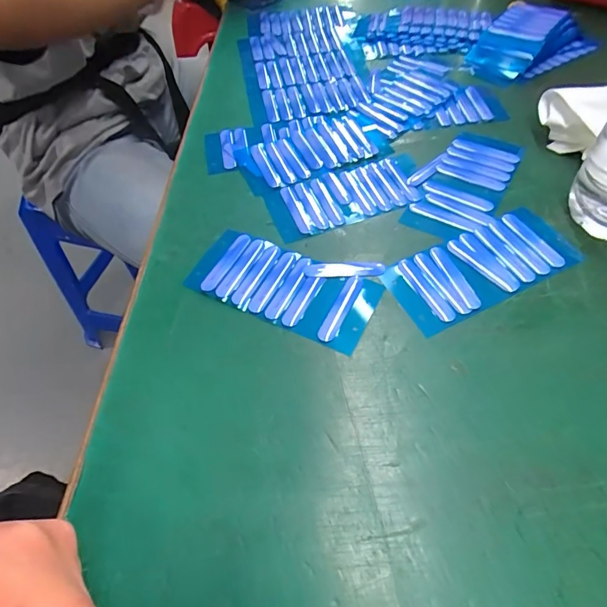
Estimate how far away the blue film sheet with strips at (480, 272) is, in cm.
28.4
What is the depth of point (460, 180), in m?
0.33
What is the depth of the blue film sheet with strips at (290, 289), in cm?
28.4
